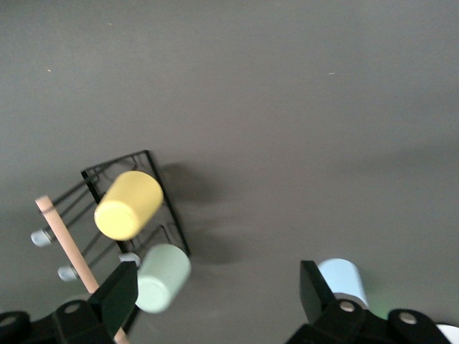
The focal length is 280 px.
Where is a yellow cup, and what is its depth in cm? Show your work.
Position in the image: (133, 198)
Opposite edges: (105, 235), (150, 176)
Apparent size = sqrt((150 - 105)^2 + (235 - 176)^2) = 74 px
Actual size ≈ 10.7 cm
Depth = focal length * actual size / apparent size = 280 * 10.7 / 74 = 40.5 cm
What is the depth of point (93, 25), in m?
0.414
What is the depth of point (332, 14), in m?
0.383
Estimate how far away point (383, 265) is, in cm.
52.7
